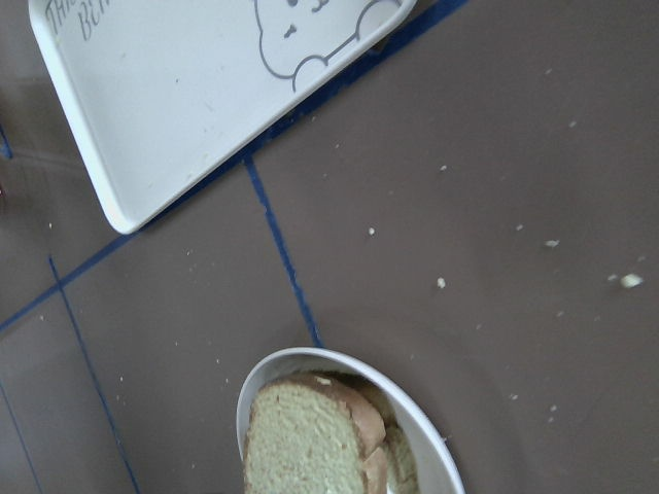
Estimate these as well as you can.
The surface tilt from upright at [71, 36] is 89°.
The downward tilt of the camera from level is 50°.
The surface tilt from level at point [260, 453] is 13°.
